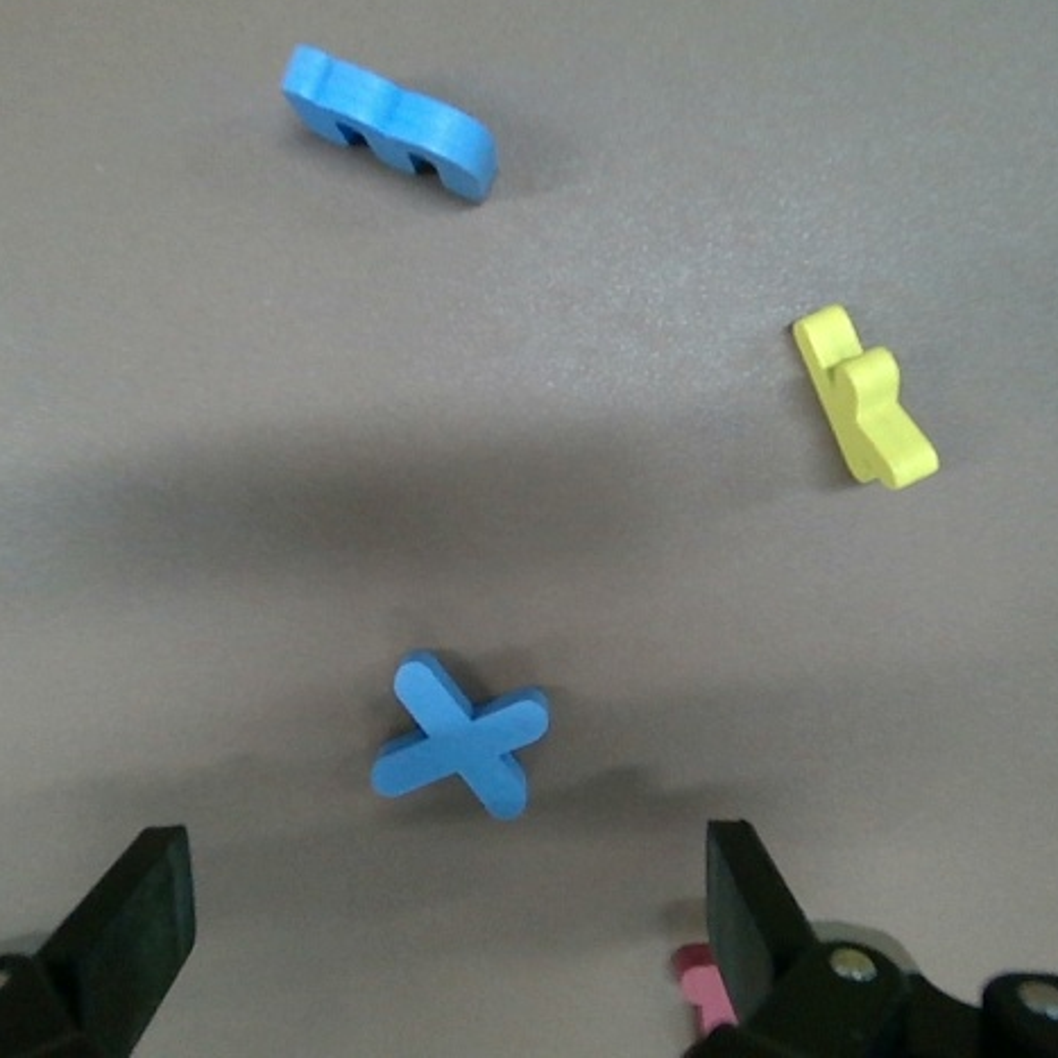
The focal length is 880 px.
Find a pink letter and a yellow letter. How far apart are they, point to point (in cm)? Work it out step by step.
Pink letter: pixel (698, 984), depth ≈ 18.0 cm
Yellow letter: pixel (864, 399), depth ≈ 15.3 cm
Gap across the image ≈ 11.9 cm
Depth gap = 18.0 − 15.3 = 2.7 cm
Total distance = √(gap across the image² + depth gap²) = √(11.9² + 2.7²) = 12.2 cm
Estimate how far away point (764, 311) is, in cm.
16.8
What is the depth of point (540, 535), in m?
0.175
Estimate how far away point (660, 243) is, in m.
0.167
